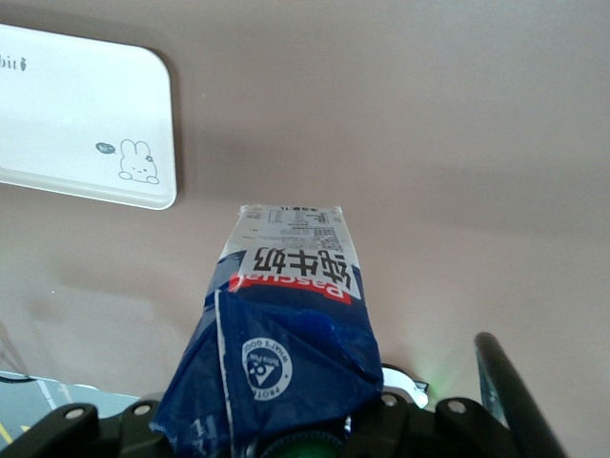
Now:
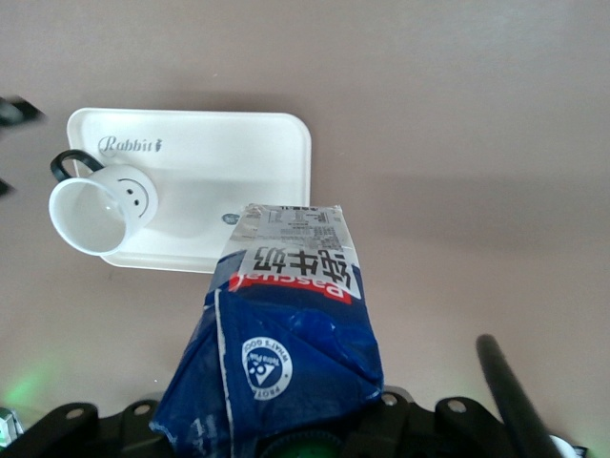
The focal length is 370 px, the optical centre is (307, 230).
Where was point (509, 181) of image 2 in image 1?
[360, 141]
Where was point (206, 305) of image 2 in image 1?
on the gripper
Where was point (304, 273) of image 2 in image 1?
moved
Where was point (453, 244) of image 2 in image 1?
[310, 196]
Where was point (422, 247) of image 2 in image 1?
[283, 195]
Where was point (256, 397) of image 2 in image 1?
moved
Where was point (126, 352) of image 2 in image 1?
[22, 263]
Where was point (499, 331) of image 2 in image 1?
hidden
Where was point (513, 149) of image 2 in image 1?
[363, 110]
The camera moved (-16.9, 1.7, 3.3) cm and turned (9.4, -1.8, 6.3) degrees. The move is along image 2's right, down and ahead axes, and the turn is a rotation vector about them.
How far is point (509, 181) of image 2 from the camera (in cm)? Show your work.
Same point in image 1: (360, 141)
Lens distortion: small
Corrected for the turn = (360, 141) rotated by (-9.4, 1.8, -6.3) degrees = (364, 197)
Shift in x = 364 - 509 = -145 px
Pixels from centre = 364 - 307 = 57 px
Depth = (focal length * move right - pixels from centre * move ahead) / shift = (370 * (-16.9) - 57 * 3.3) / (-145) = (-6253 - 188.1) / (-145) = -6441.1 / (-145) = 44.4 cm
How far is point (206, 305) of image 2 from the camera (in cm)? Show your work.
Same point in image 1: it moves with the camera, so can't triangulate
Depth by eye ~ 11.3 cm
